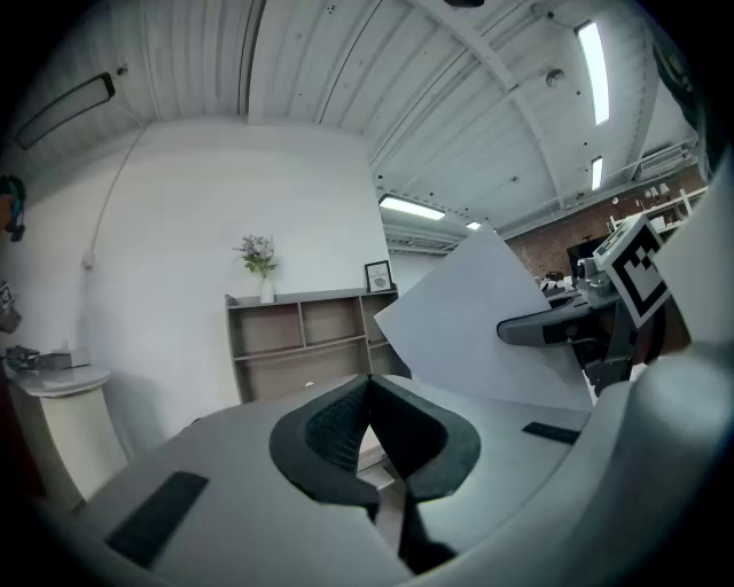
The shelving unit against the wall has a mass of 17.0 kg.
Let me know the depth of the paper at (475,326). Give it in centimeters. Round it. Just the number.
19

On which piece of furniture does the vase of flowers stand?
The vase of flowers stands on top of the shelving unit.

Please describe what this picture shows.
The picture shows a wide-angle view of a white-walled room with dark gripper fingers in the foreground, a shelving unit against the wall, and a second gripper on the right beside a large white sheet.

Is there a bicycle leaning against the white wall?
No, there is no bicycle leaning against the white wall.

How far is the spot at (243,206) from where the picture was taken, in centimeters? Round it. Just the number.
85

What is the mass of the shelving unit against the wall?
17.0 kg

